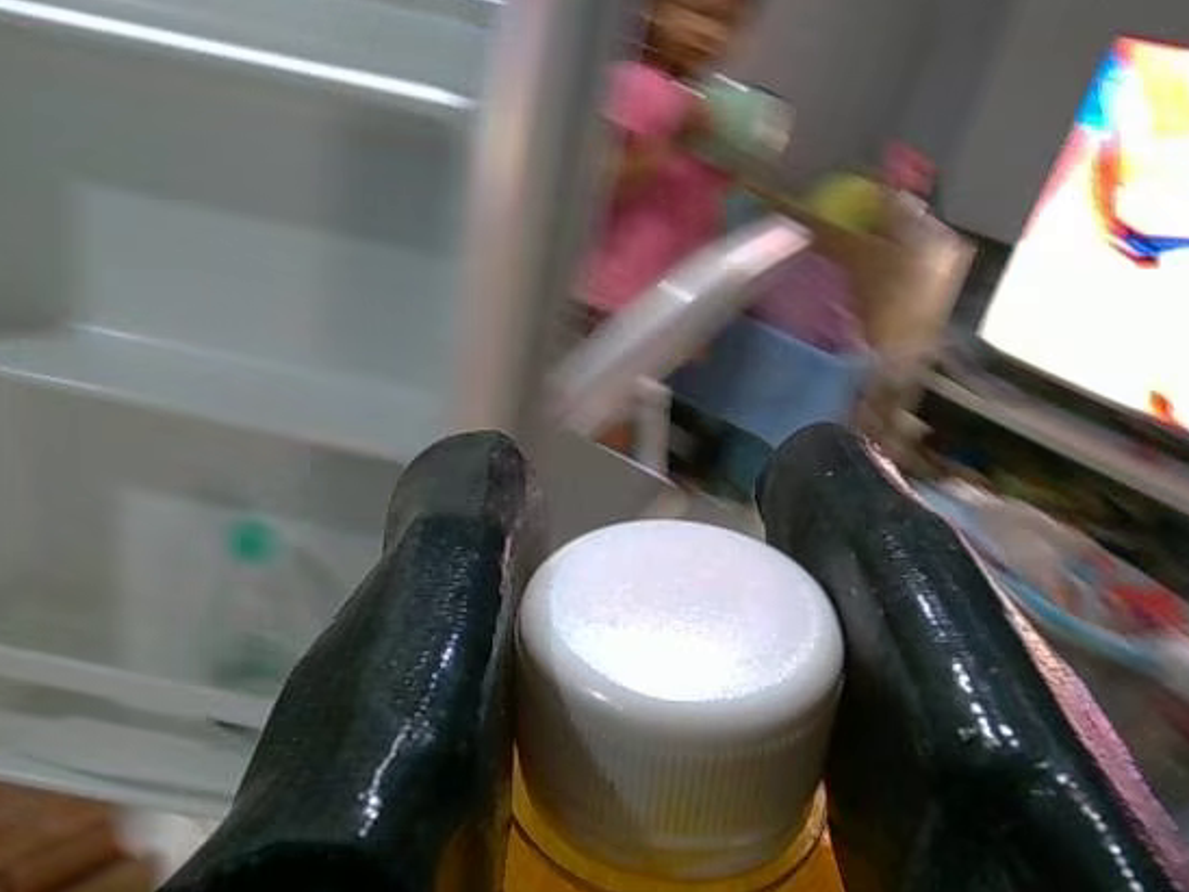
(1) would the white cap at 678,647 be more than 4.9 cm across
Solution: no
